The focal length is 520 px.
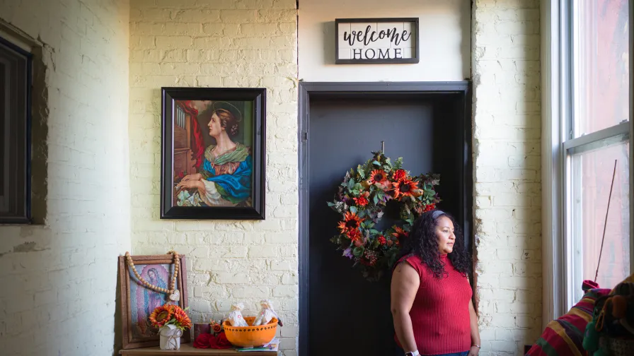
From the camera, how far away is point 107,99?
2.78 m

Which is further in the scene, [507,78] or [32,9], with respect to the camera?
[507,78]

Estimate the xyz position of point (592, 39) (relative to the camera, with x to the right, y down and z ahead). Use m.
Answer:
(1.30, -0.66, 2.48)

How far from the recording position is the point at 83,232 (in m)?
2.53

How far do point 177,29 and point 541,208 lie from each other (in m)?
2.32

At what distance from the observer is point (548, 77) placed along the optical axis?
2.84m

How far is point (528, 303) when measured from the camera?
9.61ft

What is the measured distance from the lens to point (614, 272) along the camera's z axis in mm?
2287

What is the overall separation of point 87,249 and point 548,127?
8.07 feet

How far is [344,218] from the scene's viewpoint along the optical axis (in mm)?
3018

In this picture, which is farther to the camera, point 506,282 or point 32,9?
point 506,282

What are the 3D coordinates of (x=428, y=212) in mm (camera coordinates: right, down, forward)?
(593, 183, 2795)

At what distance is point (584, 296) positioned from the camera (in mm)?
2188

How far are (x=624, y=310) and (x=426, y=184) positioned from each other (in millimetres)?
1565

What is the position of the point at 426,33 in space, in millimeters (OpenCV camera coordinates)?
(644, -853, 3094)

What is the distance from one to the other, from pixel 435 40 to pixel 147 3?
171 cm

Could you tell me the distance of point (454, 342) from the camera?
8.64ft

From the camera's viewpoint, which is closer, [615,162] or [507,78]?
[615,162]

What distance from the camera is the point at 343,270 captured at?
3281mm

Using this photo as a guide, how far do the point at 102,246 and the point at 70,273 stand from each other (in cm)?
32

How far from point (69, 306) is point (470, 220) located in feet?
7.06
